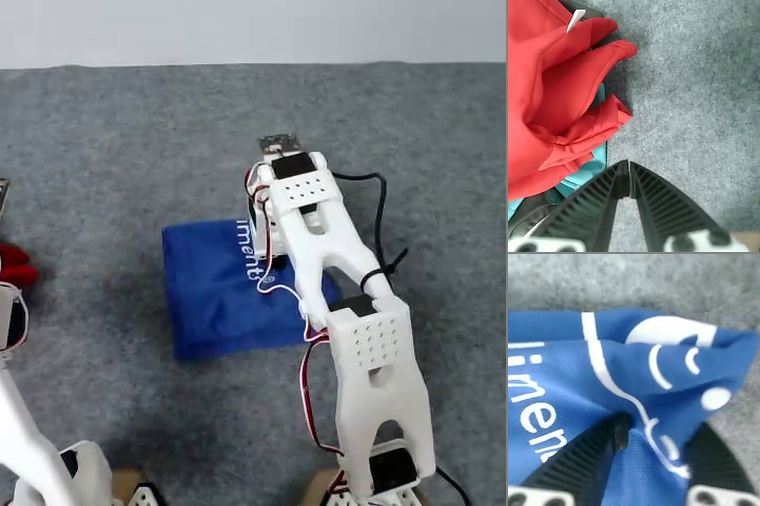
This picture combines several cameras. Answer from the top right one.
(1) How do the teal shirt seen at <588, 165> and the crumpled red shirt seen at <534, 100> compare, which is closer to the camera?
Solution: the crumpled red shirt
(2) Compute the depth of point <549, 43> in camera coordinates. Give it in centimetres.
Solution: 14.6 cm
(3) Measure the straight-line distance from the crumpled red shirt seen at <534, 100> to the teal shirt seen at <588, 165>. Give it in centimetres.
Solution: 13.0 cm
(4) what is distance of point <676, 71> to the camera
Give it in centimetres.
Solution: 23.6 cm
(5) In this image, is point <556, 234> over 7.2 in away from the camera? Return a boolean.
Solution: false
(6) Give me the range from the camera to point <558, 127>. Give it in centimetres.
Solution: 14.8 cm
